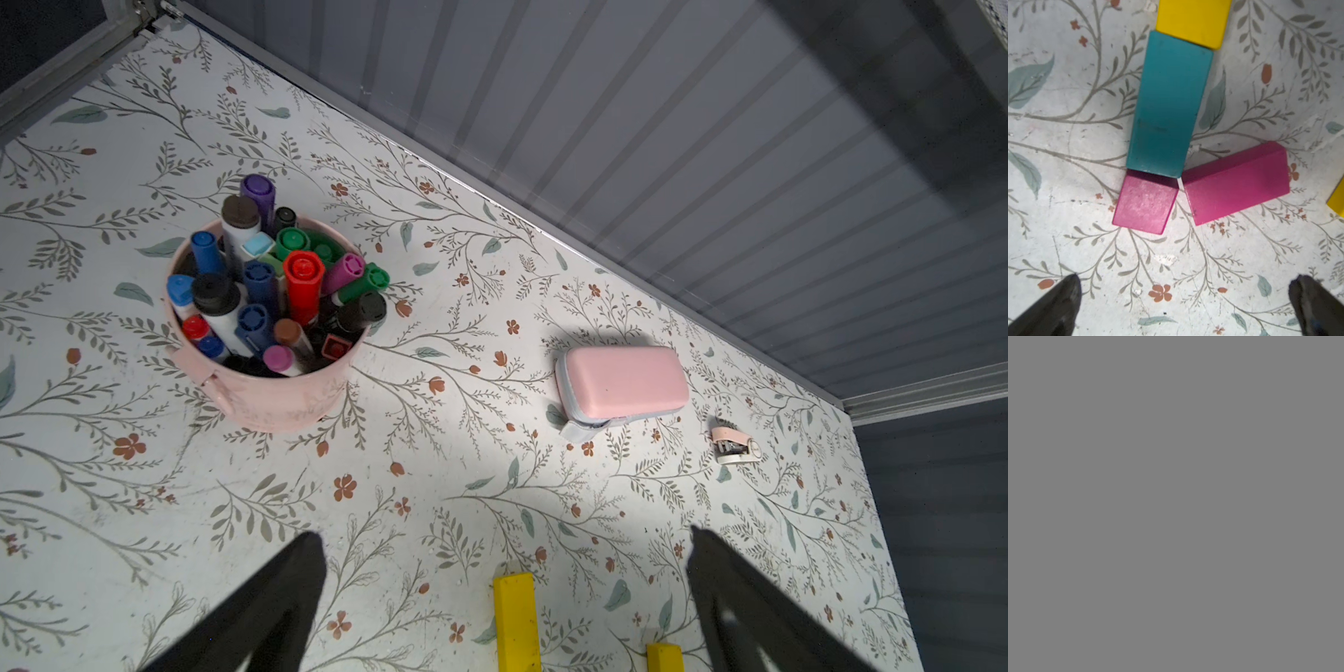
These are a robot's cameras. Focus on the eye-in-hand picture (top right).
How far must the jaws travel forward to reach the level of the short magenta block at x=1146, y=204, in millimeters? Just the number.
33
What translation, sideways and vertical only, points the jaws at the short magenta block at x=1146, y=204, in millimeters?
left: 26 and up: 17
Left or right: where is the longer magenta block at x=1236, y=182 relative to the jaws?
right
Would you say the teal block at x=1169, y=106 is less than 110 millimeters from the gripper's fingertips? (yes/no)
Yes.
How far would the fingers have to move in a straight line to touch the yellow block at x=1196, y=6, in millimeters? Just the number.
111
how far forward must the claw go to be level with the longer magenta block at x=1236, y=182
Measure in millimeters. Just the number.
43
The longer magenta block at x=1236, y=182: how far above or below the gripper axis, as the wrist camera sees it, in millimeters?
up: 24
